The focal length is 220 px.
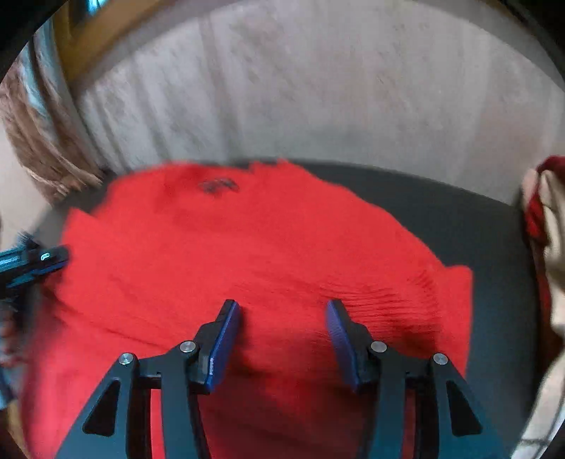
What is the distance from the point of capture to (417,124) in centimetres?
18.4

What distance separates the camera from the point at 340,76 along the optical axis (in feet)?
0.586

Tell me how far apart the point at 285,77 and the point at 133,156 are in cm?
36.6

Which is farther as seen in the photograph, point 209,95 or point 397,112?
point 209,95

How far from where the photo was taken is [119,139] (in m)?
0.336

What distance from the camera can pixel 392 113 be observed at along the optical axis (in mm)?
189

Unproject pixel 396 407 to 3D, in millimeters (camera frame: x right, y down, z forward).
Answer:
(34, 47, 44)

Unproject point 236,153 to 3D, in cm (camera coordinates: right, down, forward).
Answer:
(-6.7, -14.0, 30.4)

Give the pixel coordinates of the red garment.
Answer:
[246, 254]

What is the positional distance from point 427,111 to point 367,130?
79mm

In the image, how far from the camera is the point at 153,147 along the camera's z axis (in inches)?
13.33

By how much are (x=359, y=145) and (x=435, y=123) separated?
102 mm

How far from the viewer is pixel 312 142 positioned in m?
0.254

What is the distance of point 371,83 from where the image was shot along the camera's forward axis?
0.171m

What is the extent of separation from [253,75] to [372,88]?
142 millimetres

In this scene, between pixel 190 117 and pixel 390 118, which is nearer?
pixel 390 118

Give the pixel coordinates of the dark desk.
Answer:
(459, 218)

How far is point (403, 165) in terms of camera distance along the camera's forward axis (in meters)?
0.234
